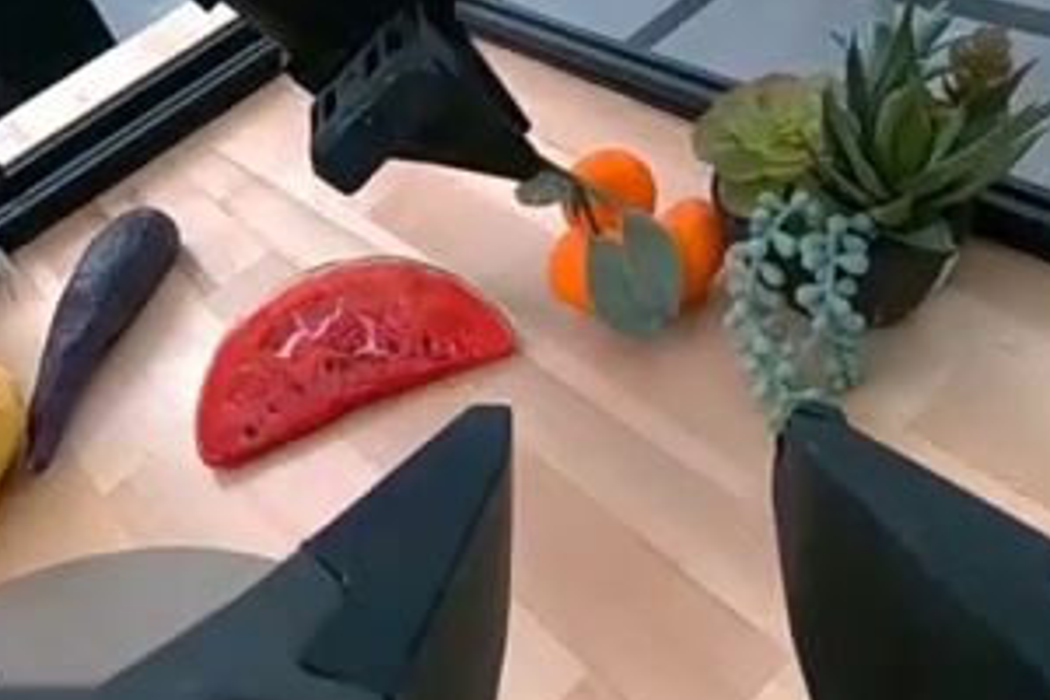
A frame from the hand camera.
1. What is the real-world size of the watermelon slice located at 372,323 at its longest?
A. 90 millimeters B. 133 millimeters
B
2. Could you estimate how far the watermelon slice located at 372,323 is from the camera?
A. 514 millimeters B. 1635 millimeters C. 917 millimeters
A
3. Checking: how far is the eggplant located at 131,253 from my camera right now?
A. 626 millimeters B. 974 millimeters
A
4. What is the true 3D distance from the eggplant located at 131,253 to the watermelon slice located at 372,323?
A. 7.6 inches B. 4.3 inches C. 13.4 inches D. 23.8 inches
A
